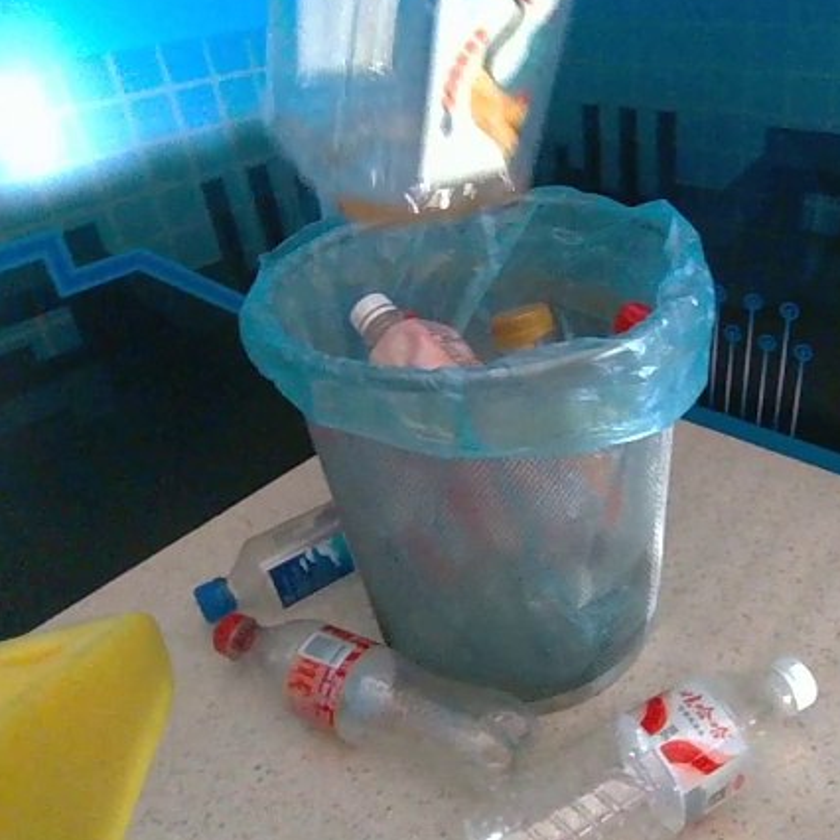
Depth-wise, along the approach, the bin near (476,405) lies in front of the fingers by 23.6 cm.
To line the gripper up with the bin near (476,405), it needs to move 3.2 cm to the left.
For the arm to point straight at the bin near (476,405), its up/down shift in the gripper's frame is 9.5 cm down.
